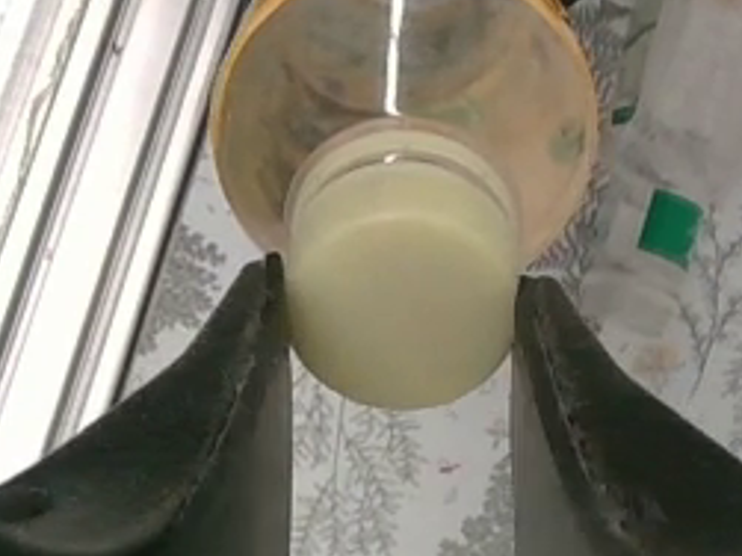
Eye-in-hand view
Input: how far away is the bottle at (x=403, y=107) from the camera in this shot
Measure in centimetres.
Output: about 17.2 centimetres
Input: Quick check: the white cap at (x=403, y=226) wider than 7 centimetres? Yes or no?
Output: no
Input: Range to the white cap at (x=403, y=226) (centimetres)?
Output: about 14.1 centimetres
